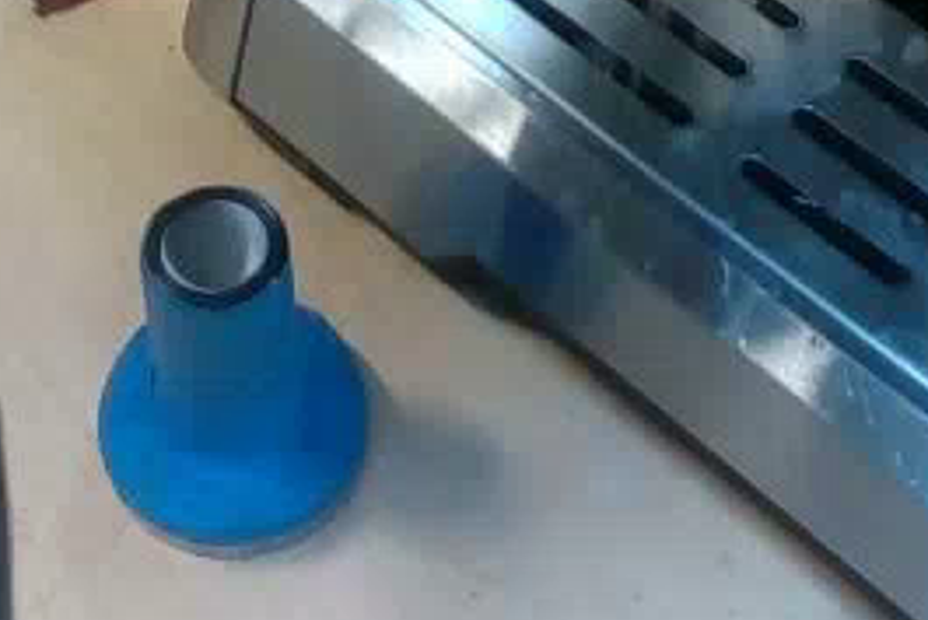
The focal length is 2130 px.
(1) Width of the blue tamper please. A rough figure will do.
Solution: The span of the blue tamper from edge to edge is 47 mm.
